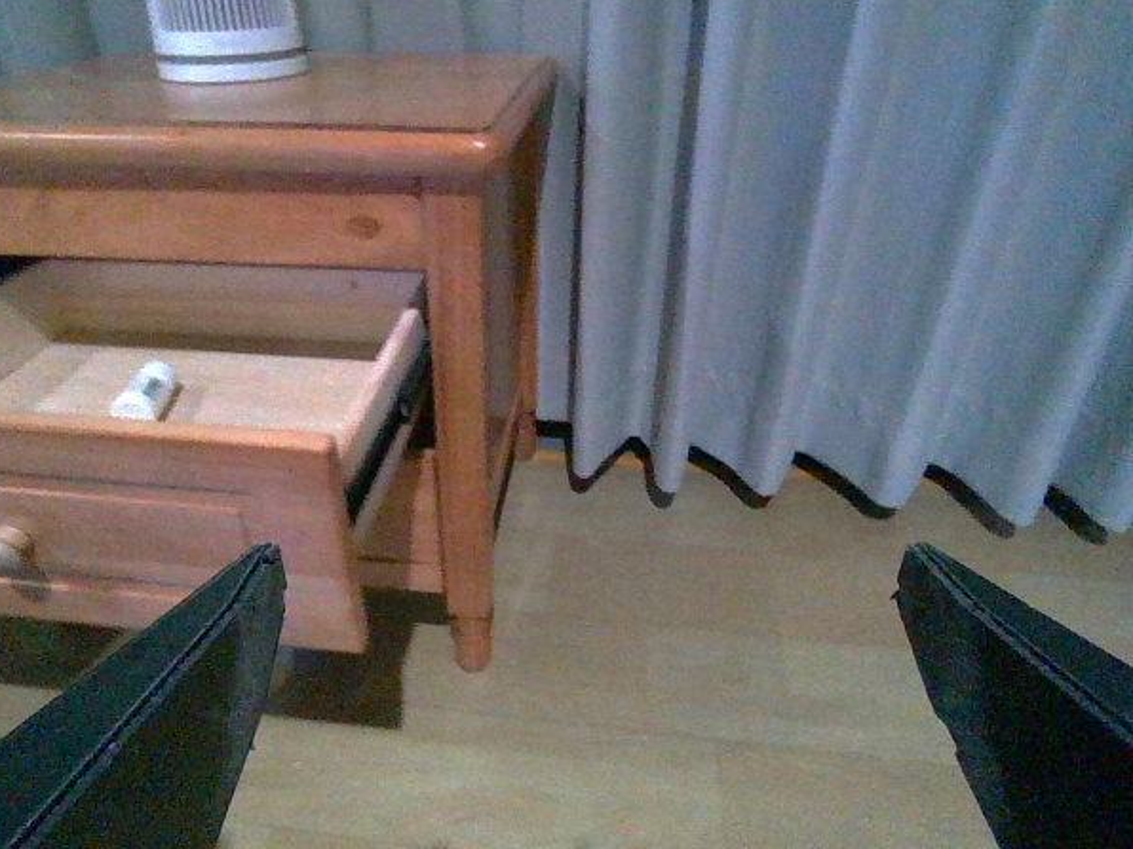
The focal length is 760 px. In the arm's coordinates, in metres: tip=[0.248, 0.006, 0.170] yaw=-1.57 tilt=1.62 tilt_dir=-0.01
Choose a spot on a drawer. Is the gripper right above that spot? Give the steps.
Drawer: at (145, 487)
Where the gripper would land: below the image
Offset right in the image ≈ -0.202 m
Offset up in the image ≈ 0.236 m
Image right, in the arm's axes = (cos(yaw), sin(yaw)) = (cos(-1.57), sin(-1.57)) = (0.001, -1.000)
Image up, in the arm's axes = (-sin(yaw), cos(yaw)) = (1.000, 0.001)
Move = offset right · image right + offset up · image up = -0.202 · (0.001, -1.000) + 0.236 · (1.000, 0.001) = (0.236, 0.202) m
Goal = tip + move = (0.248, 0.006) + (0.236, 0.202) = (0.484, 0.208) m
Length of the move = √(0.236² + 0.202²) = 0.311 m
Lined up (within 0.02 m)? 0.311 ≥ 0.02, so no
